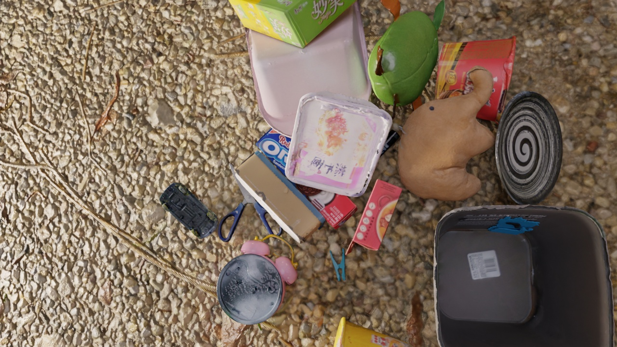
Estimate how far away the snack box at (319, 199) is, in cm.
78.0
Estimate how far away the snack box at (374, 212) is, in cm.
71.9
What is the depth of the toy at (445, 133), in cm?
68.7
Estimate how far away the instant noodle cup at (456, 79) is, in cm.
72.0
